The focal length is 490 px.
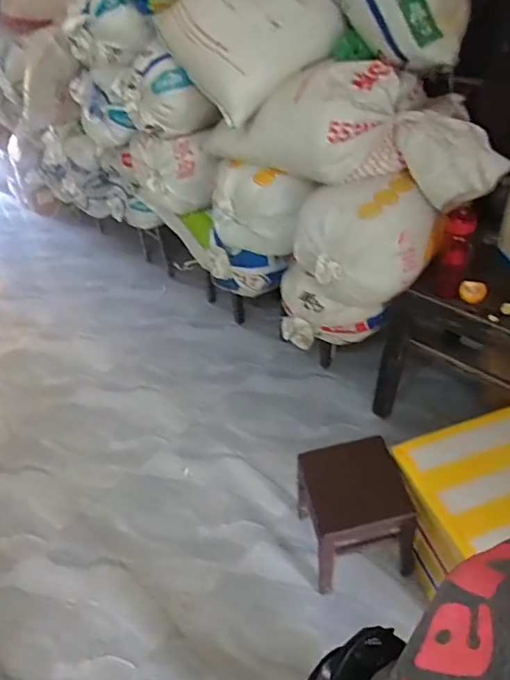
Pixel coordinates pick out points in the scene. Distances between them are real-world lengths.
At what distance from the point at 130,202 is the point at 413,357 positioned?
4.453 ft

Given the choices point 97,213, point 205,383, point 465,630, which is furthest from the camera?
point 97,213

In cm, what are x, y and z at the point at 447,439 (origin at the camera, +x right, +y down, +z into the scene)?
(50.2, 25.9, 127.7)

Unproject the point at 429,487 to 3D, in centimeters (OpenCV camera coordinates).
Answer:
(41.7, 35.4, 116.9)

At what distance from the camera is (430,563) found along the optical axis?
4.021 feet

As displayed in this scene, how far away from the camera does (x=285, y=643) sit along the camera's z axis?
4.155 ft

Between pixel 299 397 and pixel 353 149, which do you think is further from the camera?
pixel 299 397

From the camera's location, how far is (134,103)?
1546mm

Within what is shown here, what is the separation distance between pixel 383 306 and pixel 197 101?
84.8cm

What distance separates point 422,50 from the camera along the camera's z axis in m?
1.24

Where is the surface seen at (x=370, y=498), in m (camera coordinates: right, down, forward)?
(0.279, 0.384, 1.180)

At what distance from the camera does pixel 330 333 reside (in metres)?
1.59

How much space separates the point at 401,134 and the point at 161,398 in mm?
1282

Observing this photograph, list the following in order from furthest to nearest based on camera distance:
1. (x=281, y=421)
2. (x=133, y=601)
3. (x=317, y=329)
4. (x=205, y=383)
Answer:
(x=205, y=383), (x=281, y=421), (x=317, y=329), (x=133, y=601)

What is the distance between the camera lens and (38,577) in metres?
1.44

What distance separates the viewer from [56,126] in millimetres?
2235

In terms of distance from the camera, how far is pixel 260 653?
1.26 metres

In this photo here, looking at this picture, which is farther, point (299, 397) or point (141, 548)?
point (299, 397)

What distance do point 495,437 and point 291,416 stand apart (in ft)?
2.33

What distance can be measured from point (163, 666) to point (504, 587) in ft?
4.11

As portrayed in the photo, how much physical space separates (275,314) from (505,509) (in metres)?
1.22

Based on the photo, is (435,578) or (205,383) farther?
(205,383)

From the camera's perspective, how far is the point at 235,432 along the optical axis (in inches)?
69.72
